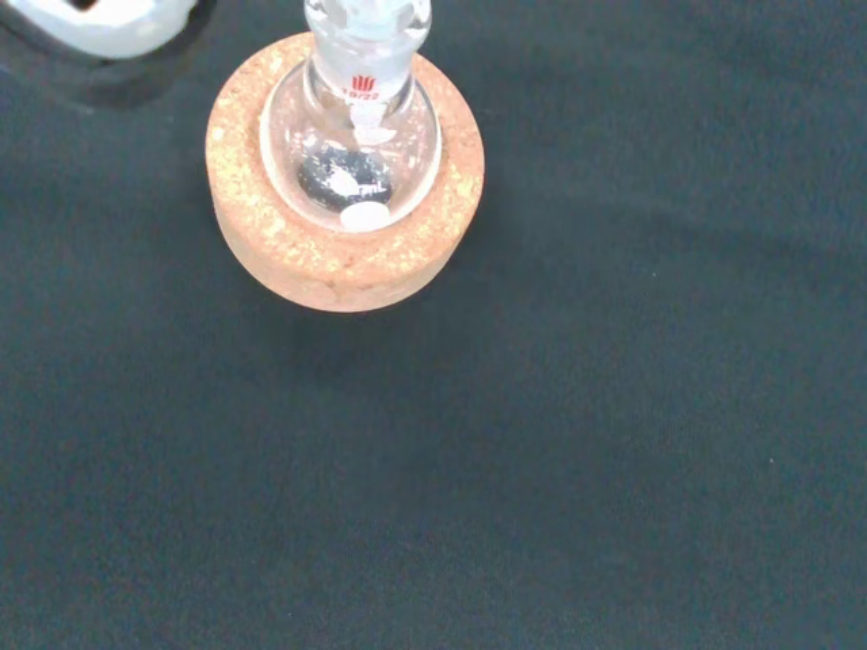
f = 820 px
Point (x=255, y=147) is 1.2 inches above the table.
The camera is 9.5 inches above the table.
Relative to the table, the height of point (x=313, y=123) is 1.8 inches.
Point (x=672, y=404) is 0.0 inches above the table.
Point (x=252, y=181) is 1.2 inches above the table.
